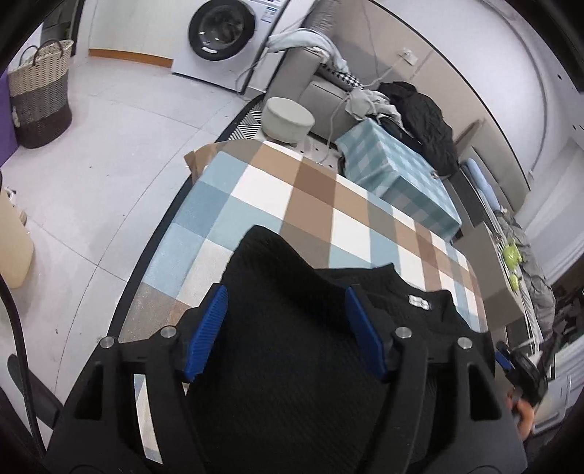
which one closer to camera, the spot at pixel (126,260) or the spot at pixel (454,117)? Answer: That's the spot at pixel (126,260).
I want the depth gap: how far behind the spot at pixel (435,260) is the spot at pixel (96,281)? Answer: Depth difference is 102 millimeters.
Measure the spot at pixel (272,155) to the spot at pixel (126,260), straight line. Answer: The distance is about 612 millimeters.
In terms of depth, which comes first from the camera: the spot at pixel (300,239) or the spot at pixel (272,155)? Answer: Looks like the spot at pixel (300,239).
